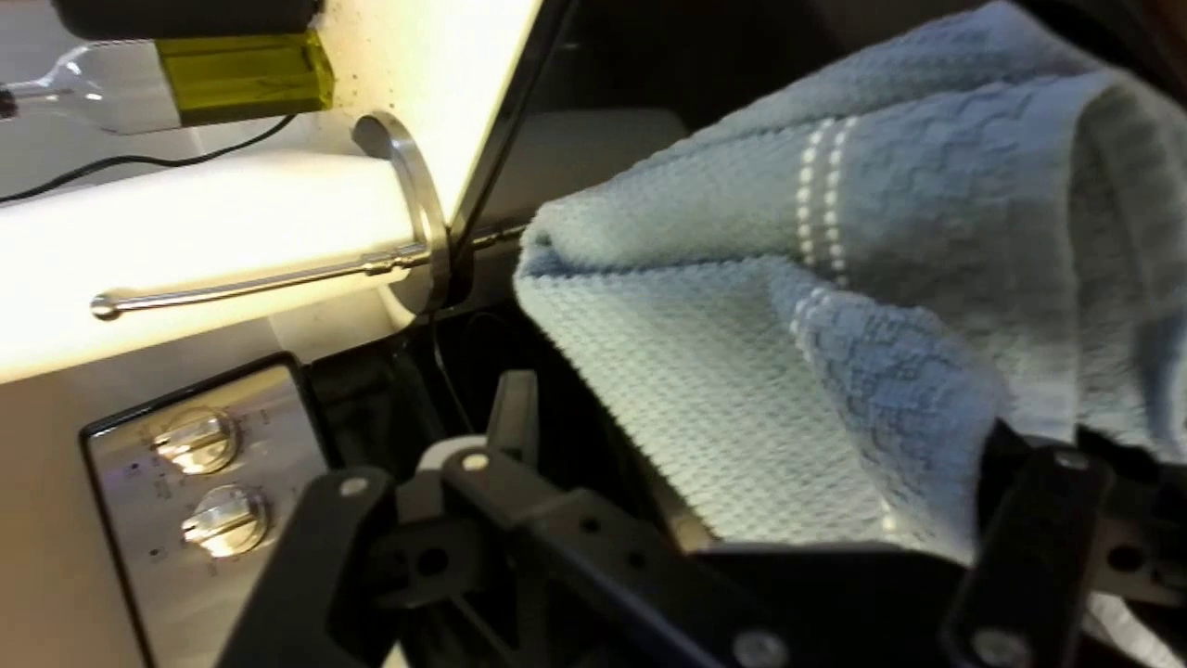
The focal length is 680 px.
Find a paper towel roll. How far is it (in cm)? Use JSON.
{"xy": [261, 214], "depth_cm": 47.5}
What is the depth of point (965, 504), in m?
0.134
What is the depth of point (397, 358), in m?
0.656
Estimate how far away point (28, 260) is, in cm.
41.5
